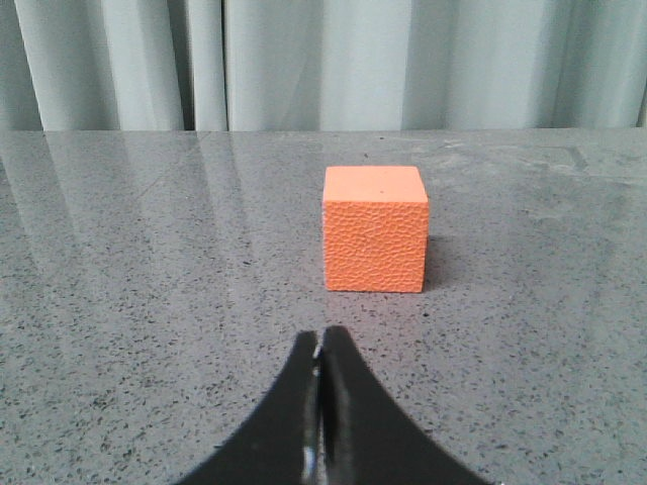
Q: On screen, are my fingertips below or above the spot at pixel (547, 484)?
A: Above.
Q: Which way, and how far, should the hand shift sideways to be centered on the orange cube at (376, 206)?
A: 2.7 cm right.
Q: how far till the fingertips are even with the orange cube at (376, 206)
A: About 16.5 cm.
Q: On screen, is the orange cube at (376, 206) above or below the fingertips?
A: Above.
